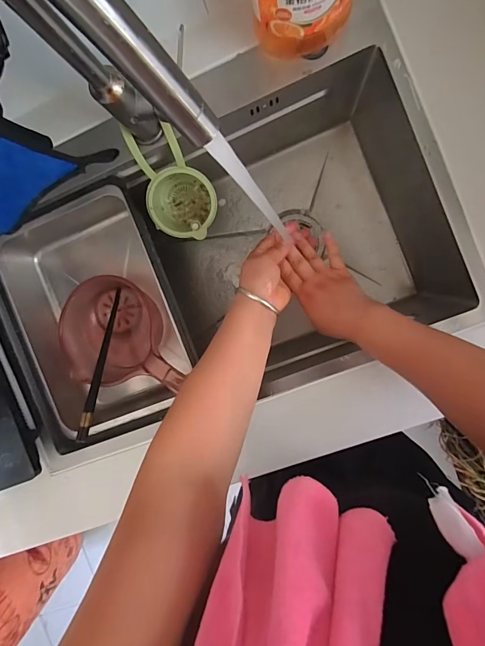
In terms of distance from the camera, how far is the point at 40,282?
24.11 inches

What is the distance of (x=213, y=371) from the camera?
40.4 cm

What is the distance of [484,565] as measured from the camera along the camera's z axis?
19.1cm

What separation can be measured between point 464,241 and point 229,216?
39.3 cm

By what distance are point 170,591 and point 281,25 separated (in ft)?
1.773

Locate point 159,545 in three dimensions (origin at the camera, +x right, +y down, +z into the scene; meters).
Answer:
(-0.061, 0.166, 0.287)

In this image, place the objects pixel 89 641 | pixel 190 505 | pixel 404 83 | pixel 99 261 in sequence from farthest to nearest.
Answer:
1. pixel 99 261
2. pixel 404 83
3. pixel 190 505
4. pixel 89 641

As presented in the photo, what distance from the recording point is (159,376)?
1.702 feet

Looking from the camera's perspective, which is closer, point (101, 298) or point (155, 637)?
point (155, 637)

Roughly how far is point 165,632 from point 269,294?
0.322 metres

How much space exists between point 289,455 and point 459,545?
1.090ft

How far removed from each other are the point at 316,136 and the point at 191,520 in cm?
61.5

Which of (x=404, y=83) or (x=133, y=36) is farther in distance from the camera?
(x=404, y=83)

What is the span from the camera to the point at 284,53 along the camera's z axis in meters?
0.442

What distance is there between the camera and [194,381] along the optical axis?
1.320ft

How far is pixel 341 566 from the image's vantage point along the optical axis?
0.804ft

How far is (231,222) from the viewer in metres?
0.677

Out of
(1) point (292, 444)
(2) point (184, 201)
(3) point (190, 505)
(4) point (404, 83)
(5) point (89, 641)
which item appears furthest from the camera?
(2) point (184, 201)

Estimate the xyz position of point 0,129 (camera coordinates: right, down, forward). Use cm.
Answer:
(-19.5, -15.6, 28.4)

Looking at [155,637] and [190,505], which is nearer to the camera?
[155,637]

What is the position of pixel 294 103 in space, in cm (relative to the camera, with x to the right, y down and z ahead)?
(7.7, -32.3, 50.9)

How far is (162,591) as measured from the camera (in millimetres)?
256

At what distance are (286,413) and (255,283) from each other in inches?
8.26
